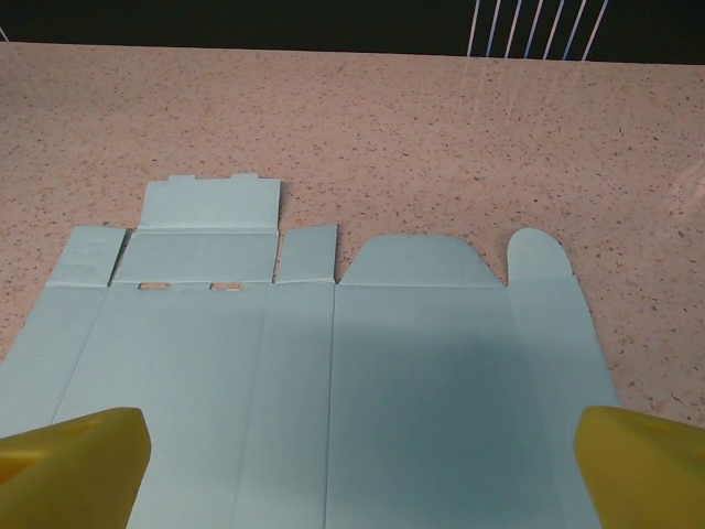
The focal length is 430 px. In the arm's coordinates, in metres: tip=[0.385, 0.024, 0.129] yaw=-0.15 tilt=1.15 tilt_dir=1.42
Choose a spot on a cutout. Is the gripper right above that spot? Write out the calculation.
Cutout: at (143, 285)
Where the gripper would land: (363, 523)
Offset right in the picture ≈ -0.133 m
Offset up in the picture ≈ 0.129 m
Picture right, in the arm's axes = (cos(yaw), sin(yaw)) = (cos(-0.15), sin(-0.15)) = (0.989, -0.149)
Picture up, in the arm's axes = (-sin(yaw), cos(yaw)) = (0.149, 0.989)
Move = offset right × picture right + offset up × picture up = -0.133 × (0.989, -0.149) + 0.129 × (0.149, 0.989) = (-0.112, 0.147) m
New position = tip + move = (0.385, 0.024) + (-0.112, 0.147) = (0.273, 0.171) m
Distance to move = √((-0.112)² + 0.147²) = 0.185 m
Lined up (within 0.02 m)? 0.185 ≥ 0.02, so no
